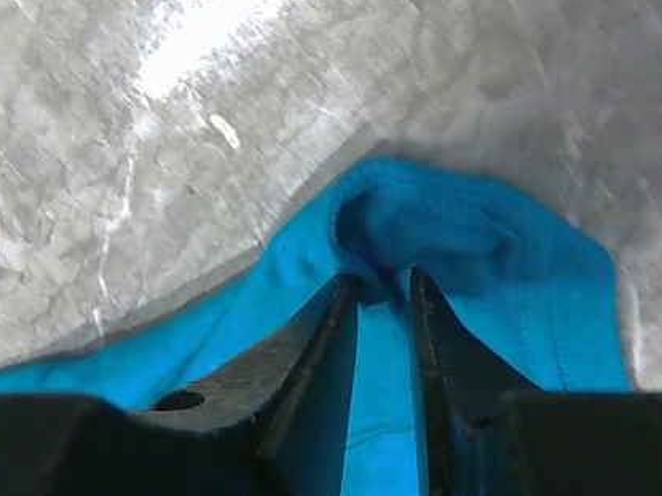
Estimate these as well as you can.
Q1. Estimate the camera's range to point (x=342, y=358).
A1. 13.9cm, roughly.

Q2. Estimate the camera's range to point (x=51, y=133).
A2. 16.0cm, roughly.

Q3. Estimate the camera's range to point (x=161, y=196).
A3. 16.2cm, roughly.

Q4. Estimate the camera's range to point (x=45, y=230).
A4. 18.2cm, roughly.

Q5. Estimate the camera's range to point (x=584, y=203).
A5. 12.8cm, roughly.

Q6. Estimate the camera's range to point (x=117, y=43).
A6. 13.9cm, roughly.

